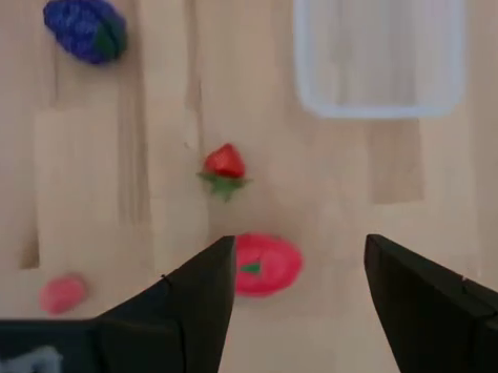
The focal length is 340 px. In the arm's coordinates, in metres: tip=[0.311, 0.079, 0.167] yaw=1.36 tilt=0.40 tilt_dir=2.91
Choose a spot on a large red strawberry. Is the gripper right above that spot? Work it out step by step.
Large red strawberry: pixel (268, 262)
Spot straight below the gripper: (277, 221)
Error right in the image: about -0.008 m
Error up in the image: about -0.027 m
Image right, in the arm's axes = (cos(yaw), sin(yaw)) = (cos(1.36), sin(1.36)) = (0.209, 0.978)
Image up, in the arm's axes = (-sin(yaw), cos(yaw)) = (-0.978, 0.209)
Move = error right * image right + error up * image up = -0.008 * (0.209, 0.978) + (-0.027) * (-0.978, 0.209) = (0.025, -0.013) m
New position = tip + move = (0.311, 0.079) + (0.025, -0.013) = (0.336, 0.066) m
Distance to move = sqrt(0.025^2 + (-0.013)^2) = 0.028 m
Lined up (within 0.02 m)? 0.028 >= 0.02, so no
